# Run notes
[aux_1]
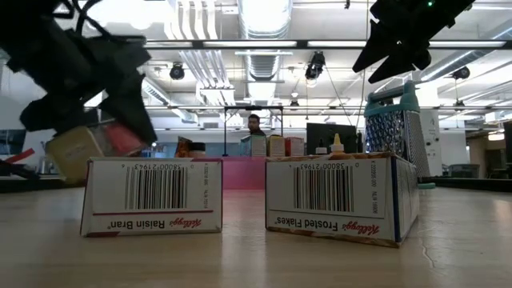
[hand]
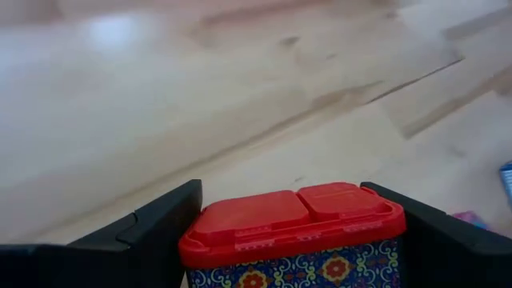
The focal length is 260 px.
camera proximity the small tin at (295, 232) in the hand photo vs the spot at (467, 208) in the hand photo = small tin at (295, 232) in the hand photo
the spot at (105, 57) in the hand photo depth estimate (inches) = 7.2
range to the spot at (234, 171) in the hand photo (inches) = 6.8
